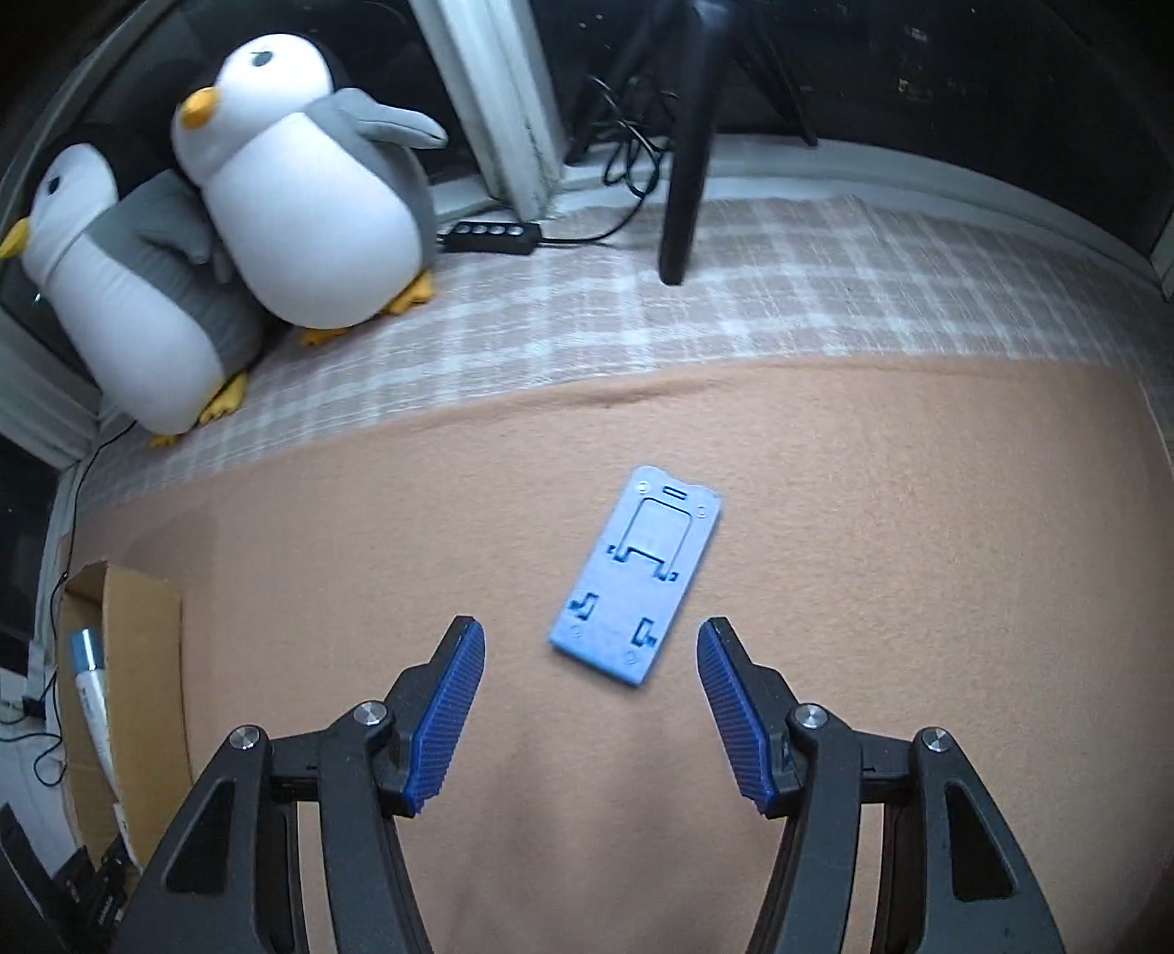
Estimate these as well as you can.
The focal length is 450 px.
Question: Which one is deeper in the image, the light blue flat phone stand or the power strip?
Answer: power strip

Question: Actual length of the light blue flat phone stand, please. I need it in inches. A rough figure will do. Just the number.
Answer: 3

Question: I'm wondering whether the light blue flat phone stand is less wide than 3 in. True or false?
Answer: True

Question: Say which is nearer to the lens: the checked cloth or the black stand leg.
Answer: black stand leg

